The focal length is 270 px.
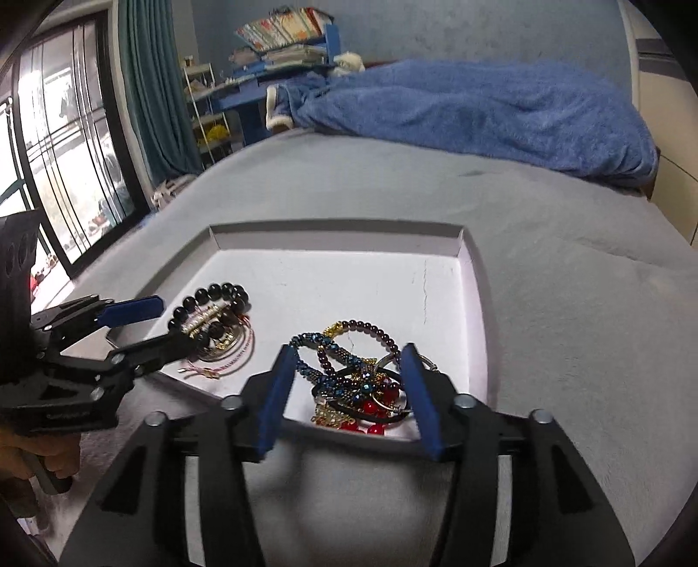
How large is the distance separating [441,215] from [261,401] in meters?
0.316

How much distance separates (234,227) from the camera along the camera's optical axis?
0.947ft

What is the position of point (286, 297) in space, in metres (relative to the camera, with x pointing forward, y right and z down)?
(0.231, -0.051, 0.010)

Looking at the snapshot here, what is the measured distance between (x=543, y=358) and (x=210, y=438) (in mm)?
206

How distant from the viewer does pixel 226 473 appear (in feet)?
0.157

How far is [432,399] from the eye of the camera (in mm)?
80

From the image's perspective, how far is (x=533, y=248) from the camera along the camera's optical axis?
25.3 centimetres

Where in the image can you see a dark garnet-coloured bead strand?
[375, 332]

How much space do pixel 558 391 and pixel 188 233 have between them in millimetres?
490

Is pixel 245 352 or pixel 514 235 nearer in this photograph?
pixel 245 352

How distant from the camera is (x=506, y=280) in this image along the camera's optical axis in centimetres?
22.1

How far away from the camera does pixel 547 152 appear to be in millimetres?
522

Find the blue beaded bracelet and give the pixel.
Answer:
(336, 364)

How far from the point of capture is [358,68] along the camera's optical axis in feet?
3.776

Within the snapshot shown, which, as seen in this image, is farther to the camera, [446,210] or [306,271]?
[446,210]

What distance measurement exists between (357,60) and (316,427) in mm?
1687

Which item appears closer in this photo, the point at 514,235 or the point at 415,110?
the point at 514,235

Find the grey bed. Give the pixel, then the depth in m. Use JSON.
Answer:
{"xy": [567, 305], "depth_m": 0.184}

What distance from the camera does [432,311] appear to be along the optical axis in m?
0.198

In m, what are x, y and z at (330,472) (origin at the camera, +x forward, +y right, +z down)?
(0.121, -0.008, 0.102)
